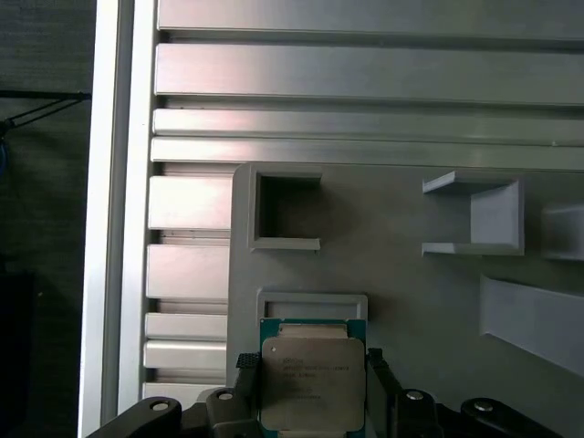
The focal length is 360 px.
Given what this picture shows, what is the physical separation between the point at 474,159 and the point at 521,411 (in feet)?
0.474

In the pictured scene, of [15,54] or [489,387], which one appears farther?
[15,54]

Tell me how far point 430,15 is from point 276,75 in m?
0.099

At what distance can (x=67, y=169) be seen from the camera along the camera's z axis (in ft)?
3.586

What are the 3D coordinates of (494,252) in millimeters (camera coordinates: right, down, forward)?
(93, 14, 165)

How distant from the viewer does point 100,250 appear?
21.0 cm

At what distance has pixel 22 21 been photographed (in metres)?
1.120

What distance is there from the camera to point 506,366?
20.0cm

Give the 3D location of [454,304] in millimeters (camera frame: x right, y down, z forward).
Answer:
(92, 46, 202)

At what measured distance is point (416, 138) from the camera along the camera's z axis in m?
0.214

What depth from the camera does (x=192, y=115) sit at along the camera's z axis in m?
0.214

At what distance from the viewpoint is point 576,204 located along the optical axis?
0.186 metres

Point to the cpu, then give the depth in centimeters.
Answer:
[312, 384], 14.5 centimeters

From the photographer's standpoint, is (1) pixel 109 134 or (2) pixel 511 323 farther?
(1) pixel 109 134

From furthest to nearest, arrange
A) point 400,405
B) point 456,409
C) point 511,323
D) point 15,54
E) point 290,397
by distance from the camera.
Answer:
point 15,54, point 456,409, point 511,323, point 290,397, point 400,405

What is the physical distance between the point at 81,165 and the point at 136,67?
3.402ft

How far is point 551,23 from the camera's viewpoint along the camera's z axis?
0.215 metres

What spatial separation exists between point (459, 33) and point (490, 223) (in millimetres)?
117
